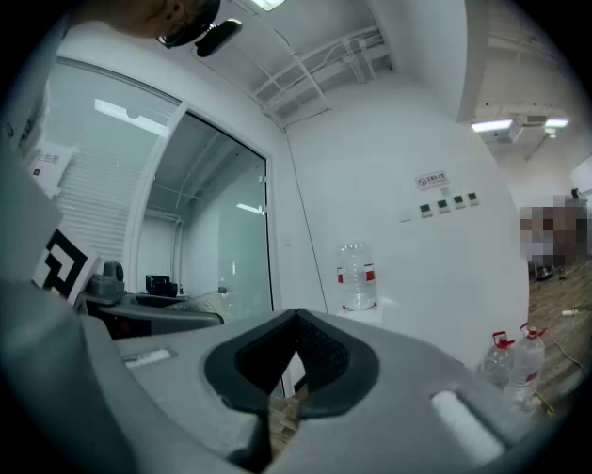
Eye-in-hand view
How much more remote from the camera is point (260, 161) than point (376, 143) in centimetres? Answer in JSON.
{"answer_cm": 45}
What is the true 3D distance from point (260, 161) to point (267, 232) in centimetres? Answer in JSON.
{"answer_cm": 91}
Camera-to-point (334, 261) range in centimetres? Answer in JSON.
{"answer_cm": 116}
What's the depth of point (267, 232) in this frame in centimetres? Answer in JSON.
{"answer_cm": 124}
